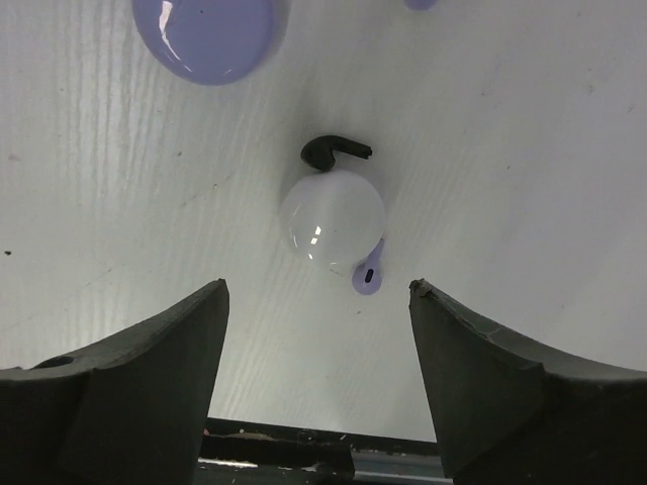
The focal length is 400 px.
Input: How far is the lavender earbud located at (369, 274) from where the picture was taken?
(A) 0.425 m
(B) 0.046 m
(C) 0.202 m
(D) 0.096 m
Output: (C) 0.202 m
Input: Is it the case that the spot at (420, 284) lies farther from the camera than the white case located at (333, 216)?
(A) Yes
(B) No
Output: (B) No
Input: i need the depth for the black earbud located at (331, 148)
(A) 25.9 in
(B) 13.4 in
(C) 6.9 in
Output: (C) 6.9 in
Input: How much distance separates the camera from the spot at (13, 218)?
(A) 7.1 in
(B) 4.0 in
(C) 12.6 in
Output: (A) 7.1 in
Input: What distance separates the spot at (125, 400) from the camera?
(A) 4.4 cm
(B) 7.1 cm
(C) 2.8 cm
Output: (B) 7.1 cm
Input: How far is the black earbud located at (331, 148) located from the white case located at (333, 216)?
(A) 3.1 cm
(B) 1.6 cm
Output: (A) 3.1 cm
